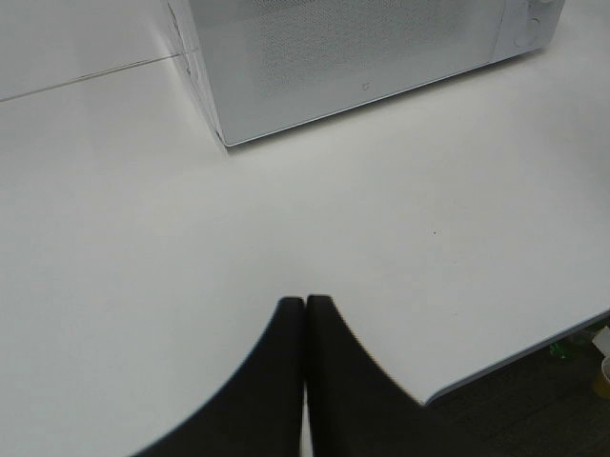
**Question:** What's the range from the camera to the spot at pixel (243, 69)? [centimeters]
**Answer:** Approx. 44.4 centimeters

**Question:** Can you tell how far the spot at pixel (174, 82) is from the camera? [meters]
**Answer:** Approx. 0.634 meters

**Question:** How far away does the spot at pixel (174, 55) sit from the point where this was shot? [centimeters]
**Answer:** Approx. 67.5 centimeters

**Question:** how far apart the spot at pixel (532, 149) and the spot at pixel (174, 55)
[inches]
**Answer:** Approx. 19.1 inches

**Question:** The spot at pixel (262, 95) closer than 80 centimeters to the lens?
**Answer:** Yes

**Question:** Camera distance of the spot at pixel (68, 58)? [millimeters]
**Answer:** Approx. 690 millimeters

